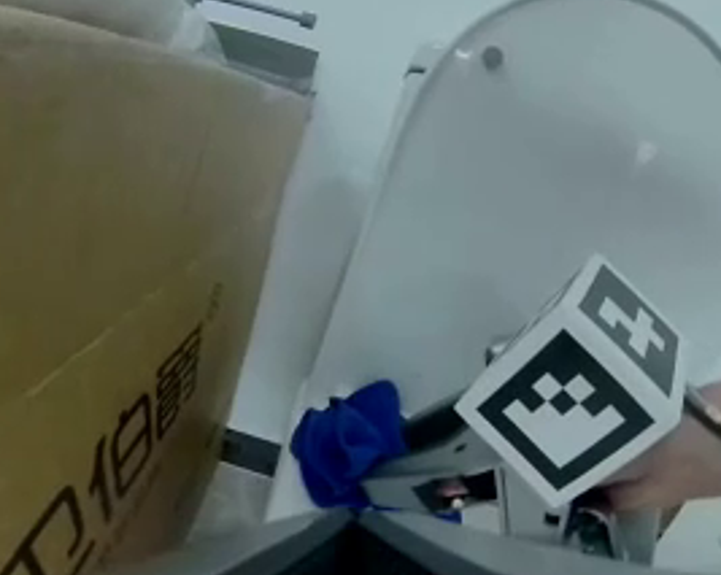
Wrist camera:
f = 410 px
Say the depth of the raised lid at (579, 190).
29.2 centimeters.
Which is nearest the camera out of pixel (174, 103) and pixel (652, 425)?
Pixel (652, 425).
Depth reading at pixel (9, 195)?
8.6 centimeters.
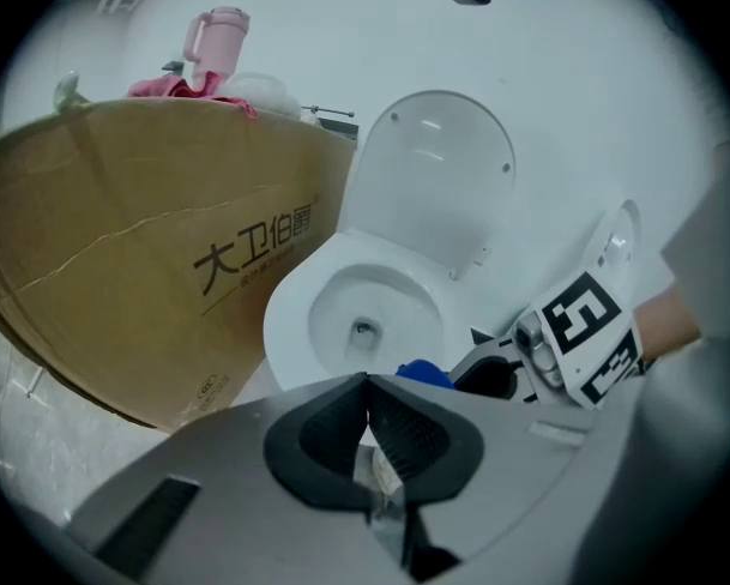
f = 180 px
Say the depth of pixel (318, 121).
39.7 centimeters.
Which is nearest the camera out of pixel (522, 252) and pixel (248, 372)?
Pixel (248, 372).
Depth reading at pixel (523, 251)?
59.3 centimeters.
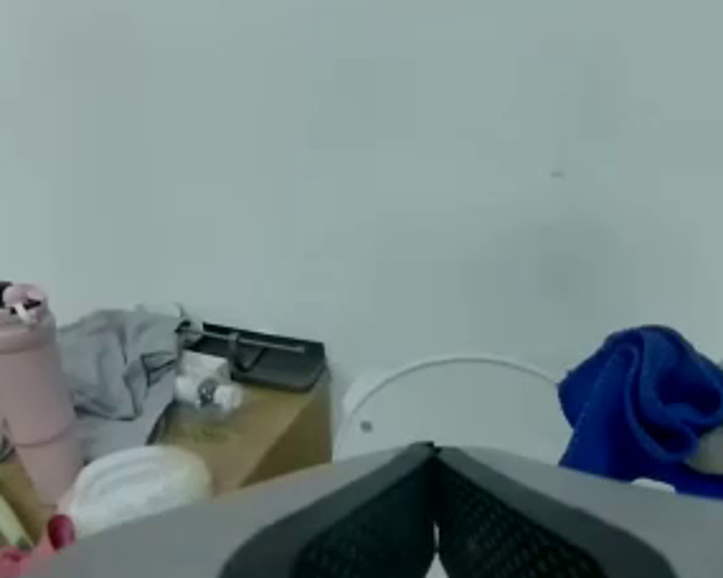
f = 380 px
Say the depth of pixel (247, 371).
72.2 centimeters.
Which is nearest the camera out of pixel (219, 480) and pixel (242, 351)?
Pixel (219, 480).
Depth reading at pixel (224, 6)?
66.2 centimeters.
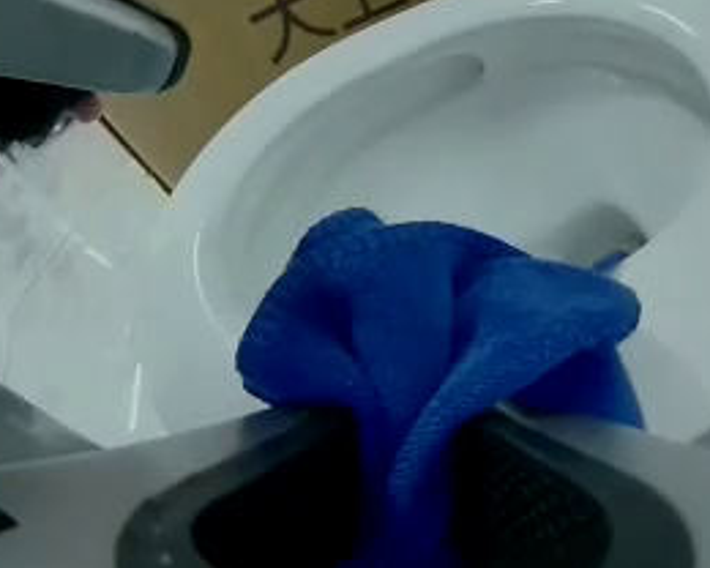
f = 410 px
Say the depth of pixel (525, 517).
8.2 centimeters.
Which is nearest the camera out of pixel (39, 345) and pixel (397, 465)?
Pixel (397, 465).
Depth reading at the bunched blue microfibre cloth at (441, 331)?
10.8 centimeters.
